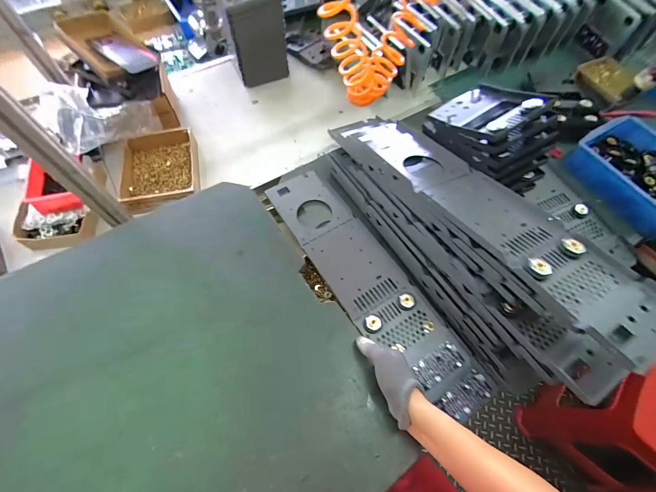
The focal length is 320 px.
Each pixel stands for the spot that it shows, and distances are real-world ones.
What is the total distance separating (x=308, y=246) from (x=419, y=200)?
26.5 centimetres

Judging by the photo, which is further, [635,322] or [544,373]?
[544,373]

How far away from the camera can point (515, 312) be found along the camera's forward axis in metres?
0.519

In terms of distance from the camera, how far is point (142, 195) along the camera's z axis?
79.7 centimetres

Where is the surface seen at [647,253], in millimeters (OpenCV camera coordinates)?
(1339, 29, 1334)

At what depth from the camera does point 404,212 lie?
64.2 cm

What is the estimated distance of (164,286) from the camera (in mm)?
581

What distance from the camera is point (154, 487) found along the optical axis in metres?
0.407

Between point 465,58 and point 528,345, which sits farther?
point 465,58

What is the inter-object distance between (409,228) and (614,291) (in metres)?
0.325

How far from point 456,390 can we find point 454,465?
0.695 ft

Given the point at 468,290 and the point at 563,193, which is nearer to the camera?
the point at 468,290

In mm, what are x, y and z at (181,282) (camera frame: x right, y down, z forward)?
(-269, 68, 585)

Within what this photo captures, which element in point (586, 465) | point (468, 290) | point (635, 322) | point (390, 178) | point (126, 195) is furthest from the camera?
point (586, 465)

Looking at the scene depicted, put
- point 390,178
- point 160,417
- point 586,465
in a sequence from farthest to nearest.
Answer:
point 586,465
point 390,178
point 160,417

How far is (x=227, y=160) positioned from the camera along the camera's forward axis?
0.885m

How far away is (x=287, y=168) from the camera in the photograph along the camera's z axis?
871 millimetres

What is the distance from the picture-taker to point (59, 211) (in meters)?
0.723

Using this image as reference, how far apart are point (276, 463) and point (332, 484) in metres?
0.080

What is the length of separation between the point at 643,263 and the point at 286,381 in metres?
1.721

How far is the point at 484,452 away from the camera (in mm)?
375

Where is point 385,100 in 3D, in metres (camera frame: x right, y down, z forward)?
(0.180, -0.456, 0.999)

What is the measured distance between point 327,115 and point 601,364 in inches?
34.14
